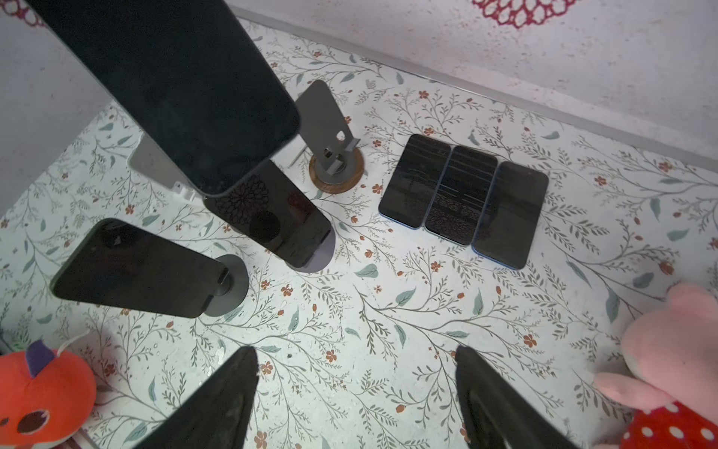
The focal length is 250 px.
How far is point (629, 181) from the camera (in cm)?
36.7
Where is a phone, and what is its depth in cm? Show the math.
Position in the image: (410, 191)
Opposite edges: (397, 222), (431, 138)
Apparent size = sqrt((431 - 397)^2 + (222 - 138)^2) = 91 px
Actual size ≈ 14.4 cm
Depth = focal length * actual size / apparent size = 250 * 14.4 / 91 = 39.6 cm
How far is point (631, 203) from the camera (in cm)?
35.6
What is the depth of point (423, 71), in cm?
48.5
